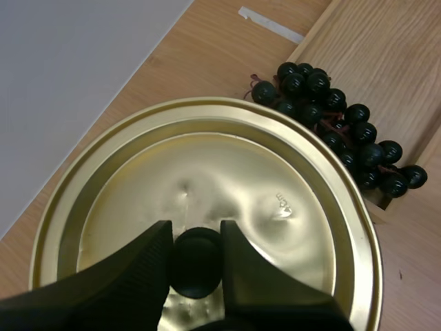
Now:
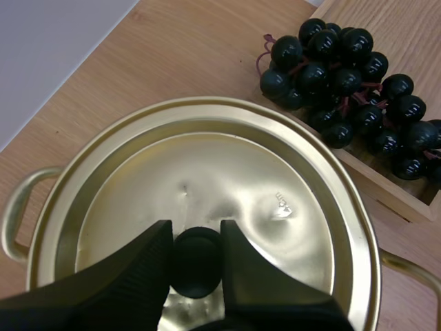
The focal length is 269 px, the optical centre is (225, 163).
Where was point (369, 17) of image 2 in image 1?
[341, 53]
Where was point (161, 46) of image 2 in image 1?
[172, 84]
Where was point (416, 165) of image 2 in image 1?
[371, 178]
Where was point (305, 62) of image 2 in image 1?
[281, 97]
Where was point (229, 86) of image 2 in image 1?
hidden
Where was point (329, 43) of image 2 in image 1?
[296, 83]
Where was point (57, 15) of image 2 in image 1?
[93, 64]
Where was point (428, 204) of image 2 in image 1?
[384, 209]
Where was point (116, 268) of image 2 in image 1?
on the gripper
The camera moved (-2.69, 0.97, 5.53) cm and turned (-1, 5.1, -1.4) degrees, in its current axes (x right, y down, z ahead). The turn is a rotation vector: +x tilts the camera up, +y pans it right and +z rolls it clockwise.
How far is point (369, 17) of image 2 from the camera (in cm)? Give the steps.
Same point in image 1: (341, 53)
Lens distortion: small
Without the rotation = (341, 53) rotated by (1, -5.1, 1.4) degrees = (317, 54)
Disparity in x = 317 - 369 = -52 px
Pixels from centre = 317 - 225 = 92 px
Depth = (focal length * move right - pixels from centre * move ahead) / disparity = (269 * (-2.69) - 92 * 5.53) / (-52) = (-723.61 - 508.76) / (-52) = -1232.37 / (-52) = 23.7 cm
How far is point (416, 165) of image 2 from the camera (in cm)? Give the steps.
Same point in image 1: (371, 178)
Lens distortion: small
Without the rotation = (371, 178) rotated by (1, -5.1, 1.4) degrees = (341, 176)
Disparity in x = 341 - 416 = -75 px
Pixels from centre = 341 - 225 = 116 px
Depth = (focal length * move right - pixels from centre * move ahead) / disparity = (269 * (-2.69) - 116 * 5.53) / (-75) = (-723.61 - 641.48) / (-75) = -1365.09 / (-75) = 18.2 cm
